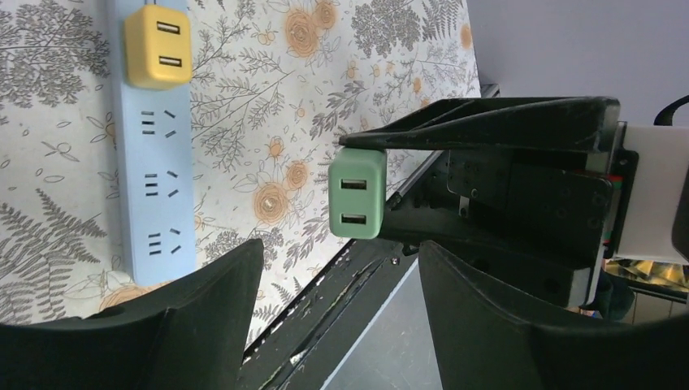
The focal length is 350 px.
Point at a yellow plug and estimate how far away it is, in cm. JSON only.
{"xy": [156, 26], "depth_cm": 19.0}
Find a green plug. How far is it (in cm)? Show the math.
Pixel: (357, 171)
Edges: (328, 193), (385, 193)
Size in pixels = 385 - 328 = 57 px
Real size ≈ 2.7 cm
Depth = focal length * real size / size in pixels = 350 * 2.7 / 57 = 16.6 cm
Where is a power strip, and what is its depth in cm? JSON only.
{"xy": [151, 113], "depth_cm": 23.3}
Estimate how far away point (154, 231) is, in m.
0.244
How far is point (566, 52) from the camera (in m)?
0.599
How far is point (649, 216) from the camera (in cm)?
14.8
